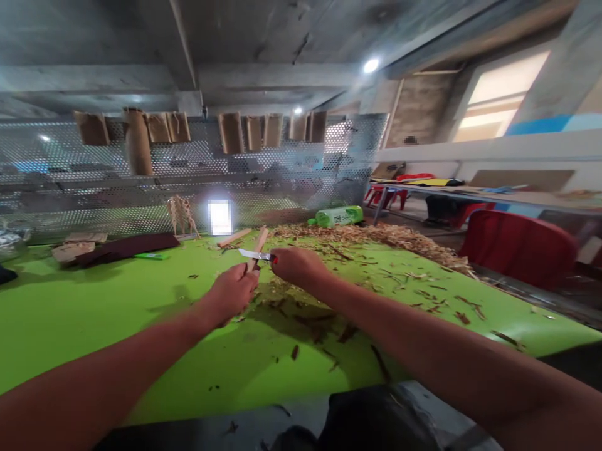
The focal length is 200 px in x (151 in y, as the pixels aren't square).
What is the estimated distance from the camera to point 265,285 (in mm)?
424

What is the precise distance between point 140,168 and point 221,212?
1.042 ft

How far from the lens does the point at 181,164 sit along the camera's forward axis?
17.153ft

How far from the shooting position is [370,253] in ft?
2.11

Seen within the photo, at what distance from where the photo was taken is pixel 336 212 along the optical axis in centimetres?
82.2

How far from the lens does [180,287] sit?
0.38 meters

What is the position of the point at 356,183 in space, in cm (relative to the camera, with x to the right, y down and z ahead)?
(19.5, -21.4, 88.3)

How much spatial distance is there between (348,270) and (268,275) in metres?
0.19

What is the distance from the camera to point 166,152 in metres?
5.12

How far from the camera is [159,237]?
60.3cm

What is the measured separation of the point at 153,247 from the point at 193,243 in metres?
0.13

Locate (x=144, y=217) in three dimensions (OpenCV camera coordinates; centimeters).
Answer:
(-98.8, -6.8, 104.9)

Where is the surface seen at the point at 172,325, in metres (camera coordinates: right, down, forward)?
(-0.152, 0.162, 0.203)

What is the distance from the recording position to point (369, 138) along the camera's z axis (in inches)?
32.19

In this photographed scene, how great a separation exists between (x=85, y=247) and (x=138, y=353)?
0.59 meters

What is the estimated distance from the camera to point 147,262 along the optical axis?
17.75 inches

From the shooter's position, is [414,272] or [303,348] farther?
[414,272]

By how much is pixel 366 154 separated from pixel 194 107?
4.51m

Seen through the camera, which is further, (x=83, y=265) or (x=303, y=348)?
(x=83, y=265)

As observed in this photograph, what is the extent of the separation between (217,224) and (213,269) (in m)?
0.28

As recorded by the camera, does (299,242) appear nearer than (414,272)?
No
